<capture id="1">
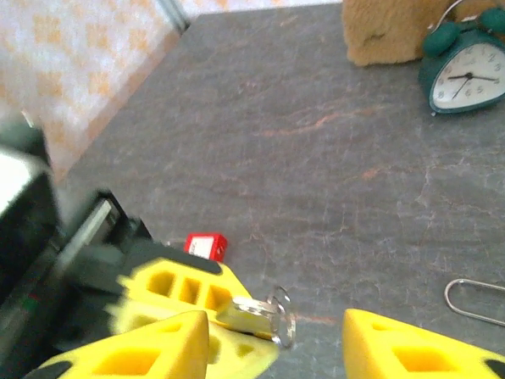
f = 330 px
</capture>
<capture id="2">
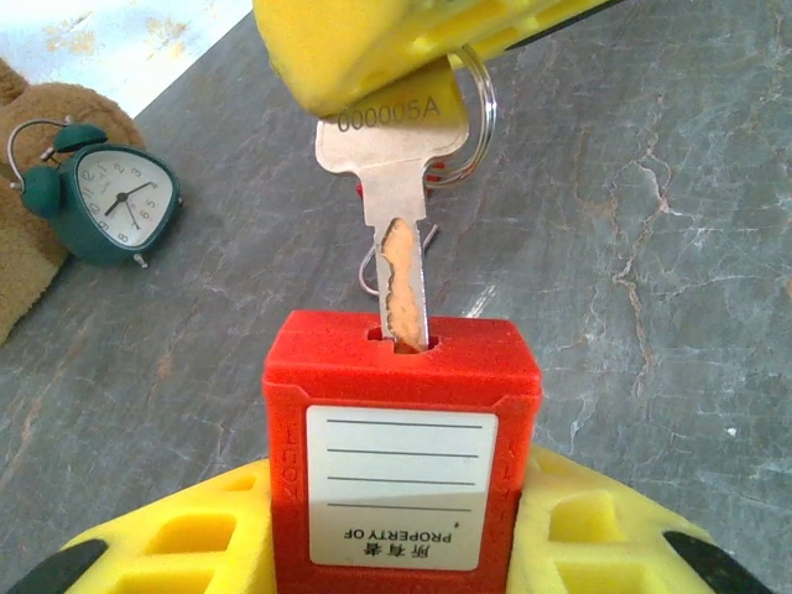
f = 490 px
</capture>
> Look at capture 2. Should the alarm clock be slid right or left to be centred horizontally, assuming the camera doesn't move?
right
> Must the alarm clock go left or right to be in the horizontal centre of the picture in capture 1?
left
